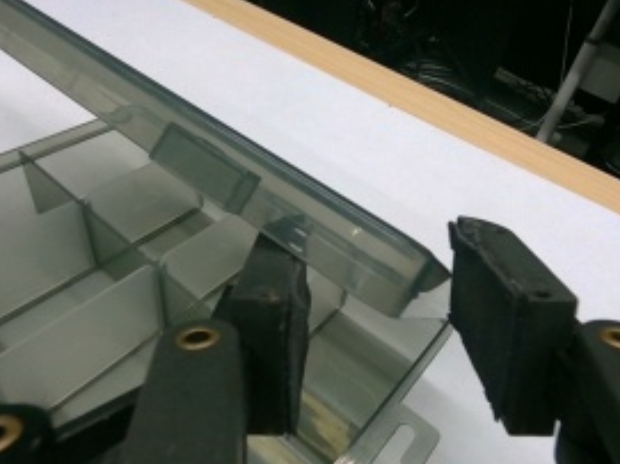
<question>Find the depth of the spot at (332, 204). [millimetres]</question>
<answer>Estimated at 79 mm.</answer>
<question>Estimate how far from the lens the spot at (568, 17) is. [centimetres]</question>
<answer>It's about 159.8 cm away.</answer>
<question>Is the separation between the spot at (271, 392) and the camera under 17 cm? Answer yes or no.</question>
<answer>yes</answer>
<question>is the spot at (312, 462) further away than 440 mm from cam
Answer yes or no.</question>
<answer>no</answer>
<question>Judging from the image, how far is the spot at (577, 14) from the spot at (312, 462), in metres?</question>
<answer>About 1.838 m apart.</answer>
